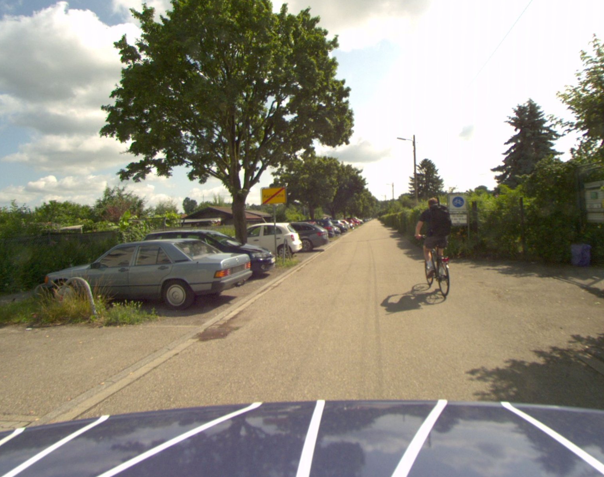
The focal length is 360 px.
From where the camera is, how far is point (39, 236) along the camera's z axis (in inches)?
478

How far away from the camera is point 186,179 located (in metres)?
15.8

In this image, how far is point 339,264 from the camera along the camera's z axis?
13.4m

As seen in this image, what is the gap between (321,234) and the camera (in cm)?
1771

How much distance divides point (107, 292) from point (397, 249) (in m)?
13.1

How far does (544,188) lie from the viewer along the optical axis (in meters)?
9.12

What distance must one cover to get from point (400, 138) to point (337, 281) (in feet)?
64.9

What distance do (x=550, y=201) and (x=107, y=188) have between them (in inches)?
1161

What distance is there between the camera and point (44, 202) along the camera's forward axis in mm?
46192

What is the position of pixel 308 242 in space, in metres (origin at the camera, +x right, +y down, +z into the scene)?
(0.34, 0.15, 17.38)

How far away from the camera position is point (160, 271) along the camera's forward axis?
7.81 meters

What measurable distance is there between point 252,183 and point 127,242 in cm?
624

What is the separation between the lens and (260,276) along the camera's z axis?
406 inches

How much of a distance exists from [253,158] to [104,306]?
1027cm

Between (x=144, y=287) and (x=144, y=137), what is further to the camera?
(x=144, y=137)

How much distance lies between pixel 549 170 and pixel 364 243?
13221mm

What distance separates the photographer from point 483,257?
11.2 meters

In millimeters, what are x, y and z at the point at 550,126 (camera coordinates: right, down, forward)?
(3304, -1485, 4543)

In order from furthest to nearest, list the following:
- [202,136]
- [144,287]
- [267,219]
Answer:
[267,219], [202,136], [144,287]

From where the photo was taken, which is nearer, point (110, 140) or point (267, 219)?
point (110, 140)

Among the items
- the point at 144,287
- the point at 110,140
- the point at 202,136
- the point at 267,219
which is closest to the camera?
the point at 144,287

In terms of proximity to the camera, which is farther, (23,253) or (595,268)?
(23,253)

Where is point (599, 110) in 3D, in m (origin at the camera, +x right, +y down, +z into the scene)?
(3.46, -1.48, 3.92)
